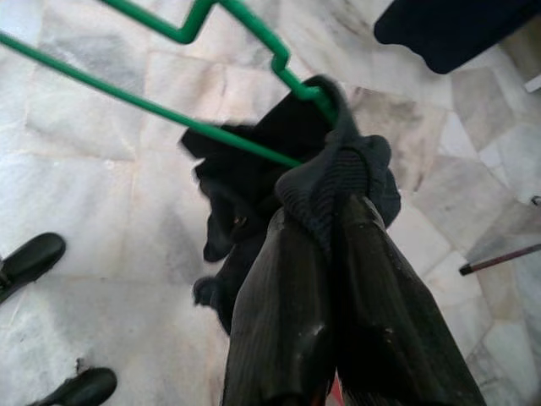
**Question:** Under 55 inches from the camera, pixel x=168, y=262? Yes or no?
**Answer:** yes

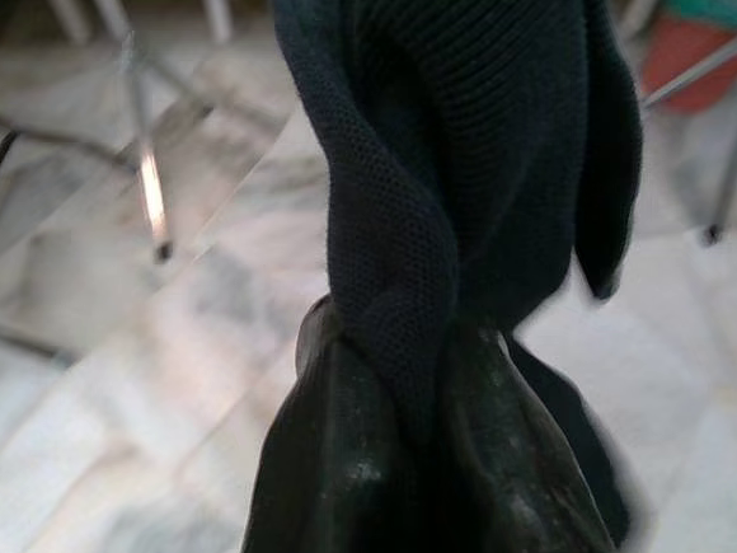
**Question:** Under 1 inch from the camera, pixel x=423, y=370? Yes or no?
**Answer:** no

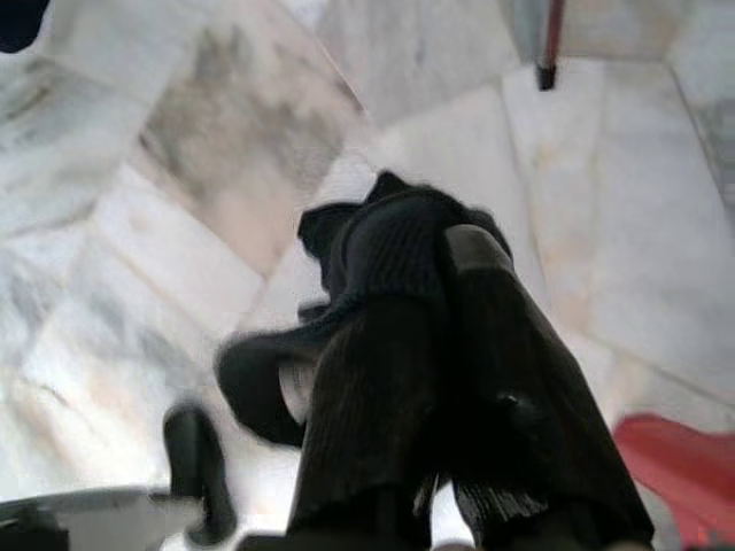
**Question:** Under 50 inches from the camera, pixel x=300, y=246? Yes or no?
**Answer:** yes

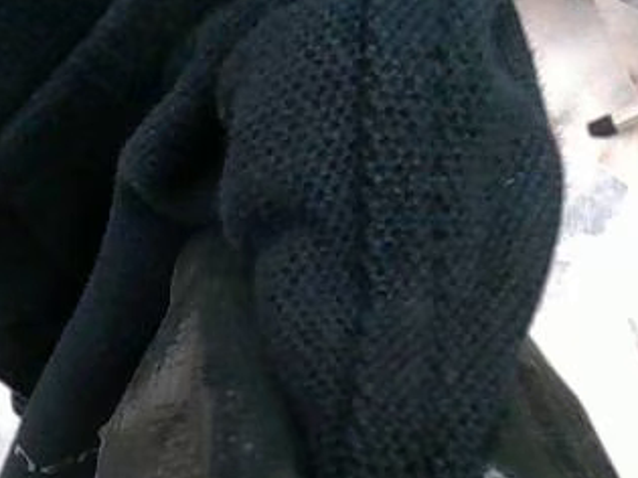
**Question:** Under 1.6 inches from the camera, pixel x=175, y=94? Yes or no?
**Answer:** no

